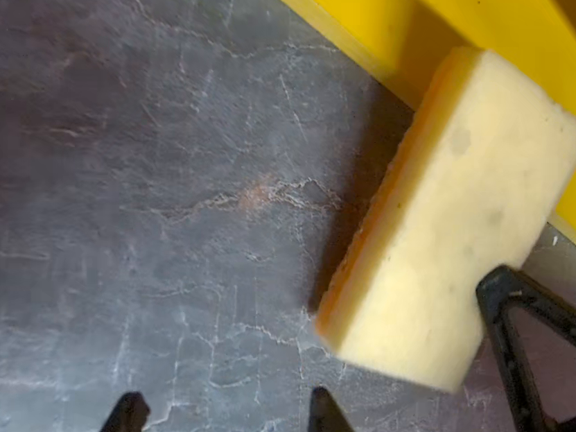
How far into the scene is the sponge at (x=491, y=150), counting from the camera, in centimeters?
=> Depth: 17.3 cm.
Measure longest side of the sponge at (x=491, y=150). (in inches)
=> close to 4.6 in
